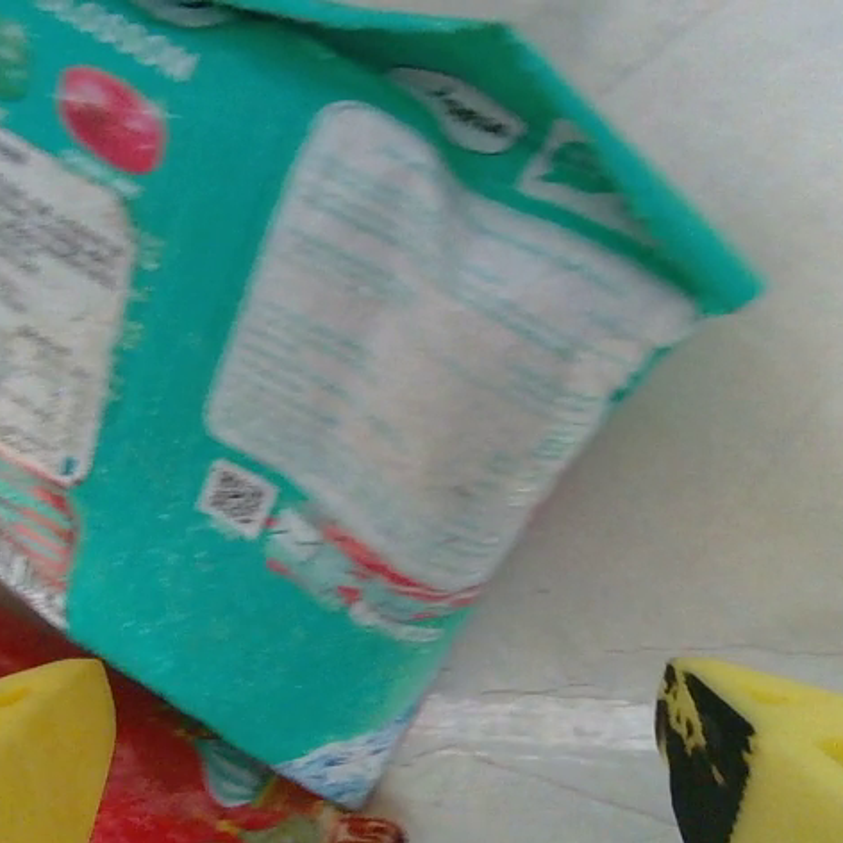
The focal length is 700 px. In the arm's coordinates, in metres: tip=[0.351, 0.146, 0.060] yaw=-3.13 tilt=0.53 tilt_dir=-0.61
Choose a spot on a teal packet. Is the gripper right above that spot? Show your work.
Teal packet: at (292, 358)
Where the gripper would land: (447, 621)
Error right in the image ≈ -0.021 m
Error up in the image ≈ 0.043 m
Image right, in the arm's axes = (cos(yaw), sin(yaw)) = (cos(-3.13), sin(-3.13)) = (-1.000, -0.012)
Image up, in the arm's axes = (-sin(yaw), cos(yaw)) = (0.012, -1.000)
Move = error right × image right + error up × image up = -0.021 × (-1.000, -0.012) + 0.043 × (0.012, -1.000) = (0.022, -0.043) m
New position = tip + move = (0.351, 0.146) + (0.022, -0.043) = (0.373, 0.103) m
Length of the move = √(0.022² + (-0.043)²) = 0.048 m
Lined up (within 0.02 m)? 0.048 ≥ 0.02, so no
